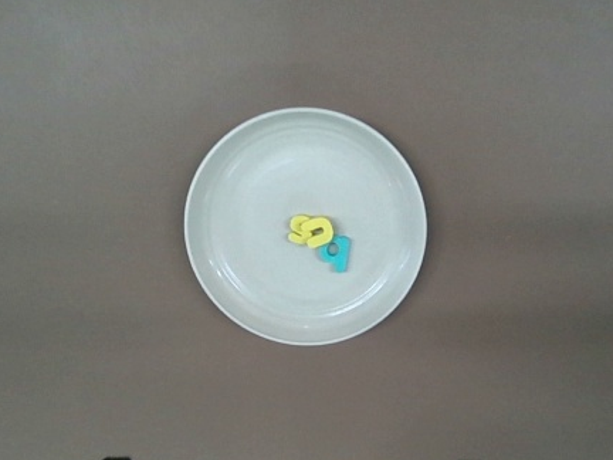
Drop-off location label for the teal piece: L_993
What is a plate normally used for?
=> Holding or serving food
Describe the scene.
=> A round, off-white plate sits on a plain brown surface. Near its middle is a small cluster of yellow and teal pieces shaped like letters or numbers. A small dark shape shows at the bottom edge of the view.
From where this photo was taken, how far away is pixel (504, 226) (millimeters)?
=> ~459 mm
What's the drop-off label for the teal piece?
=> The drop-off label for the teal piece is L_993.
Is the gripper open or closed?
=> Can't tell from this view
